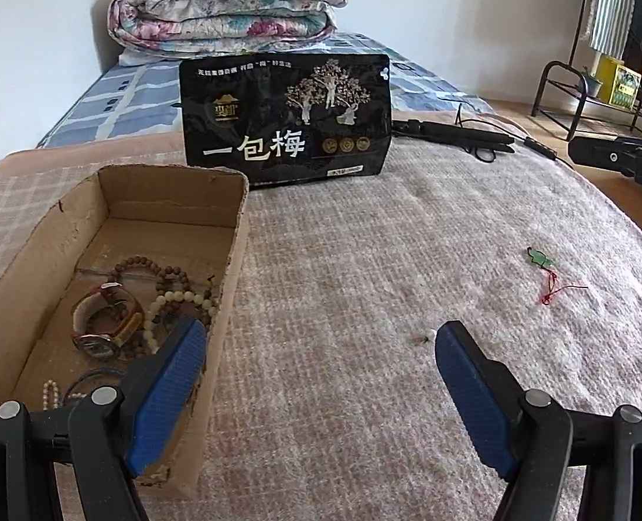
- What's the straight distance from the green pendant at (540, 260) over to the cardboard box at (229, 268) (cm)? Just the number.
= 31.9
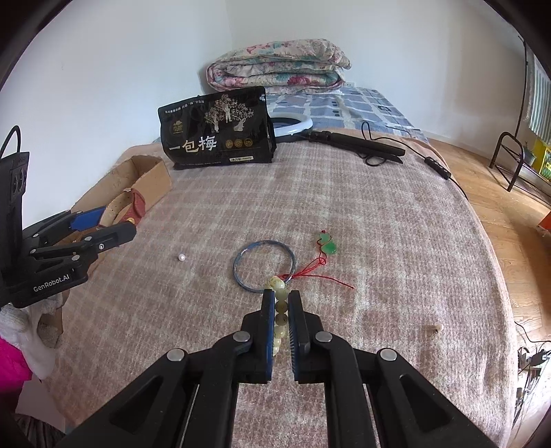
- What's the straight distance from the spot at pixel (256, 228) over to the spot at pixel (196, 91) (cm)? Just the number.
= 107.6
